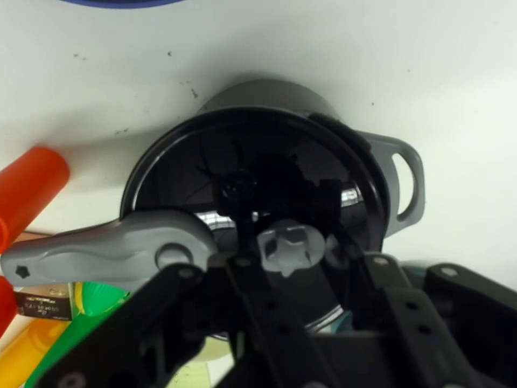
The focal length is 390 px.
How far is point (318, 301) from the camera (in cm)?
20.2
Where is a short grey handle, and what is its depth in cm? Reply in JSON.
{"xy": [418, 183], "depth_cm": 18.9}
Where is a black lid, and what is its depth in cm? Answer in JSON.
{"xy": [254, 151], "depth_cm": 18.0}
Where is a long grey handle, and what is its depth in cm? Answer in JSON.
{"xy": [98, 253], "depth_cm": 17.8}
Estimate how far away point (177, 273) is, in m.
0.118
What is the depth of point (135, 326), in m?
0.096
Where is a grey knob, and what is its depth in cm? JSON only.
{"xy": [291, 249], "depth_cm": 15.8}
